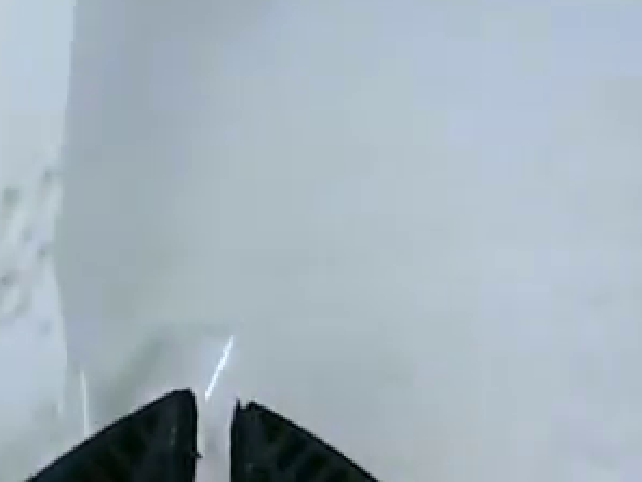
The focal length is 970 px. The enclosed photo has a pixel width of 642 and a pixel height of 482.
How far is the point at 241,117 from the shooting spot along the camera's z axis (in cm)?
33.7

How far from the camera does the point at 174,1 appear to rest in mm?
386

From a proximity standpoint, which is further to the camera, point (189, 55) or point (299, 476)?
point (189, 55)

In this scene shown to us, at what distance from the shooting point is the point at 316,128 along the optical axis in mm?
337

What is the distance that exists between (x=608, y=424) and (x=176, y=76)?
0.19m

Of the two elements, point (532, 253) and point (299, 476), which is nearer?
point (299, 476)

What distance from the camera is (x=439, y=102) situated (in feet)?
1.16

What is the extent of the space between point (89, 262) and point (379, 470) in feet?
0.35

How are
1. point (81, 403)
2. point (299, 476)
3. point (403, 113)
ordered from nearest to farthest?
point (299, 476), point (81, 403), point (403, 113)

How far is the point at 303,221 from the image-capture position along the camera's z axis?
0.996ft

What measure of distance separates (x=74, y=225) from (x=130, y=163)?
0.03 m

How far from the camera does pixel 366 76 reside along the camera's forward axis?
0.36 meters

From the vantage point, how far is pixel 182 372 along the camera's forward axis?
257 mm

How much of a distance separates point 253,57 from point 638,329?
0.551ft

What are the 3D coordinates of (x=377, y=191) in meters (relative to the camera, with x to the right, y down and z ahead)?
(0.018, -0.016, 0.317)

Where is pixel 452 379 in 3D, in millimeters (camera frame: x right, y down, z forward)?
(36, 38, 264)

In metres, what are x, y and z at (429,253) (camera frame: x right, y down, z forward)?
(0.033, 0.004, 0.298)

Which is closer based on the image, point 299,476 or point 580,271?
point 299,476

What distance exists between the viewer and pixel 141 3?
38.2 cm

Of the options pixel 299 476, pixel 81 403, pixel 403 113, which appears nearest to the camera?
pixel 299 476

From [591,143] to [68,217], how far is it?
7.03 inches

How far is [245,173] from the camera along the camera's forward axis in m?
0.32

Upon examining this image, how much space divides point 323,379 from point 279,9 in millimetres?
181
